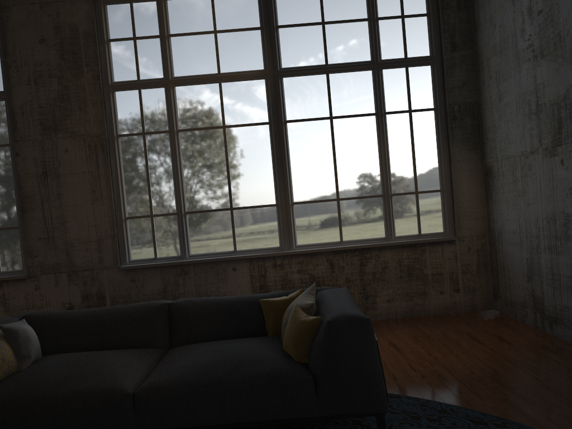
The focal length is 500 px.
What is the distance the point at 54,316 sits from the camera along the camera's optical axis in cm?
384

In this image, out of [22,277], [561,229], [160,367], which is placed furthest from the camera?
[22,277]

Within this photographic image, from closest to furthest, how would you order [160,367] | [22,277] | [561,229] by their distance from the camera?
[160,367] < [561,229] < [22,277]

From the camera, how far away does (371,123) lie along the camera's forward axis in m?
6.28

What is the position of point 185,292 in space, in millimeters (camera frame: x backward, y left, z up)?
(-6224, 1260, -779)

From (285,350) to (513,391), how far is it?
70.6 inches

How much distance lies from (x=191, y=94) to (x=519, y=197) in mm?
4051

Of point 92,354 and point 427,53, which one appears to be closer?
point 92,354

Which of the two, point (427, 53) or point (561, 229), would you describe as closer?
point (561, 229)

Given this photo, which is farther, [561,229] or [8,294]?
[8,294]

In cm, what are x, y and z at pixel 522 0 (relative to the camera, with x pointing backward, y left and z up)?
(-498, -238, 232)

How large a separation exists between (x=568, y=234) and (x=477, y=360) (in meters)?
1.43

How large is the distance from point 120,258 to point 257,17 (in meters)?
3.49

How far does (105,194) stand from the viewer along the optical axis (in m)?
6.16

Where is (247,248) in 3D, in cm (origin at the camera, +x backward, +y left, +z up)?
(-630, 49, -23)

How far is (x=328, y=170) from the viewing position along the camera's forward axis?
6.29 m

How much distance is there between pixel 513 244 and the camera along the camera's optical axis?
5630 millimetres

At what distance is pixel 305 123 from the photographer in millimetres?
6257

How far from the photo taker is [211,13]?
6.19m

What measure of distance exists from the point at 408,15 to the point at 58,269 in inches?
213

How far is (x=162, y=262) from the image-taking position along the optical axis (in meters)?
6.17

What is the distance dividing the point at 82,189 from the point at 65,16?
6.96ft

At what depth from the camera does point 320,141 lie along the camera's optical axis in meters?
6.27
